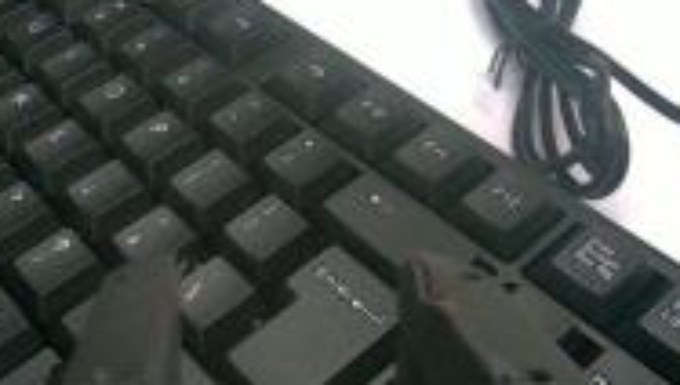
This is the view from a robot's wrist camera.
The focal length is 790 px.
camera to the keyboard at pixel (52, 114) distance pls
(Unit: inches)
Approx. 7.4 inches.
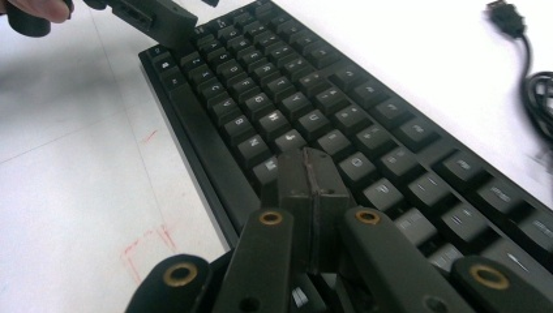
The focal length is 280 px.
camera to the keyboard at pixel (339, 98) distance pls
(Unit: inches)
Approx. 6.7 inches.
